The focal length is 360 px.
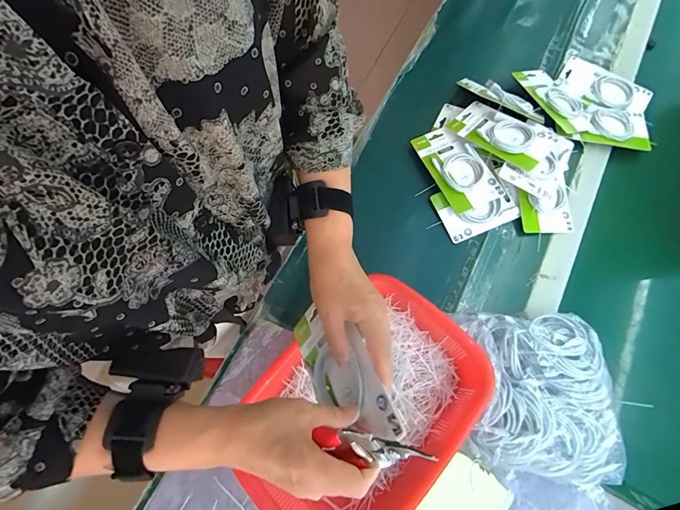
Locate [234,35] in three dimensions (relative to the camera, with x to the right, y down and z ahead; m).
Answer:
(-0.058, -0.121, 0.196)

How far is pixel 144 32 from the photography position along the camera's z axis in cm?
17.0

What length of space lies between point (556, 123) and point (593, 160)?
0.353ft

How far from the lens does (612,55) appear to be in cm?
78.9

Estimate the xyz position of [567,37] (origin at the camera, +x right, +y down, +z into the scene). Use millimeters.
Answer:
(518, -495, 809)

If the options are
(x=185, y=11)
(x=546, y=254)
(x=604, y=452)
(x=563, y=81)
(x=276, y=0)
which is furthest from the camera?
(x=563, y=81)

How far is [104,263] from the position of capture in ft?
0.65

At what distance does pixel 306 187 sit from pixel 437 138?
1.484ft

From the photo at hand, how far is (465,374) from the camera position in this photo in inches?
20.95

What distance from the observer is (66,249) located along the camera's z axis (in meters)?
0.18

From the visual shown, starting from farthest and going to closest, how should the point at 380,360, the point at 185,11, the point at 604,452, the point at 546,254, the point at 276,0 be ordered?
the point at 546,254 > the point at 604,452 > the point at 380,360 > the point at 276,0 > the point at 185,11

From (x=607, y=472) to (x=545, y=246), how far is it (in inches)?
13.85

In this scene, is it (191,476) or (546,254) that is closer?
(191,476)

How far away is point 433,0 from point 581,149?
1.65m

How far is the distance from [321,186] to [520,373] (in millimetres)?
418

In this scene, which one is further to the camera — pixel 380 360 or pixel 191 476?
pixel 191 476

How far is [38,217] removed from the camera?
164 mm

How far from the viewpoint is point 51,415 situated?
254mm

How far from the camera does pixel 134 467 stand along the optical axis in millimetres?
259

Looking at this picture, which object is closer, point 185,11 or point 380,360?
point 185,11

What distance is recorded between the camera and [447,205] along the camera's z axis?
0.65 m

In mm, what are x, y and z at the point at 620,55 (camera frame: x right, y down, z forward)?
(621, -443, 789)

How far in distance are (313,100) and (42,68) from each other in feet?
0.74
